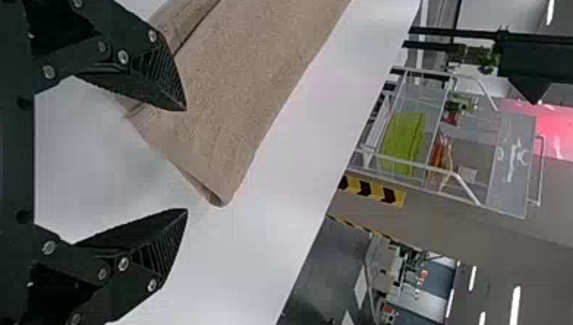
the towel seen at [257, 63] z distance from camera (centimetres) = 35
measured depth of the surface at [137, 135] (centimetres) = 26
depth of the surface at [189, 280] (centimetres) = 36
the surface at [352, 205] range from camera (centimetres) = 275
